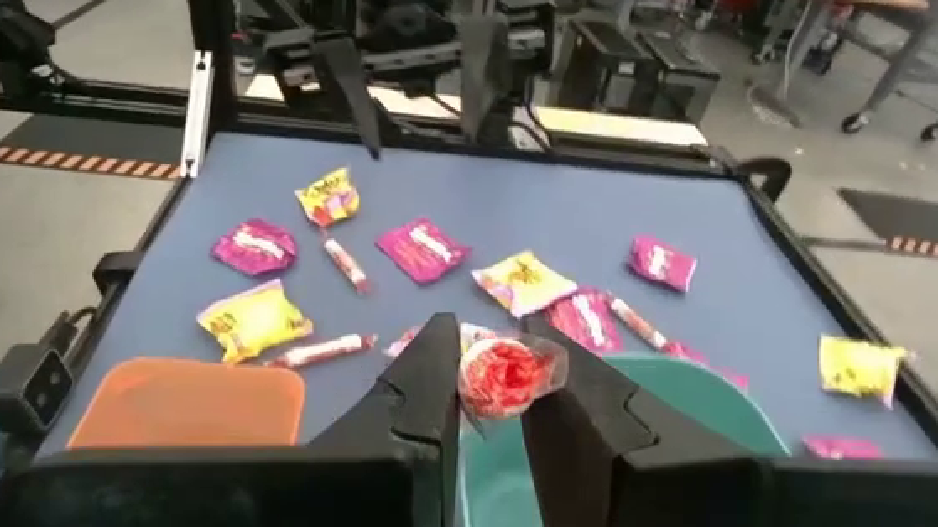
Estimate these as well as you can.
Question: Because of the magenta packet at pixel (257,247), which side of the frame is the safe lane, right or left?
A. right
B. left
Answer: A. right

Question: Which side of centre would the yellow packet at pixel (252,321) appear on in a copy of this photo wrongly mirrored left-to-right once, left or right?
A. right
B. left
Answer: A. right

Question: Of two statements, 'the orange bin at pixel (170,403) is left of the centre' and 'the orange bin at pixel (170,403) is right of the centre', which is true, the second or the first?
A. the first
B. the second
Answer: A. the first

